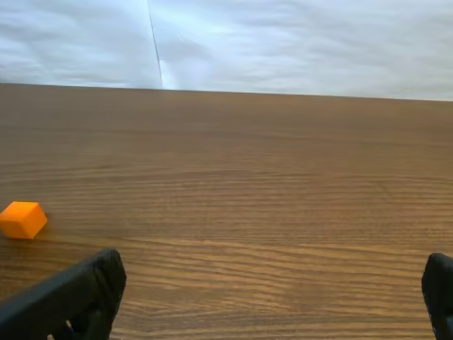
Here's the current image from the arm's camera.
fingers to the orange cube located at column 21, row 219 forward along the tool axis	17 cm
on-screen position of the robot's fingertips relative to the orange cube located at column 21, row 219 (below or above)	below
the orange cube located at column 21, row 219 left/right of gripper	left
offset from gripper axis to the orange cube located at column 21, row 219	25 cm to the left, then 11 cm down
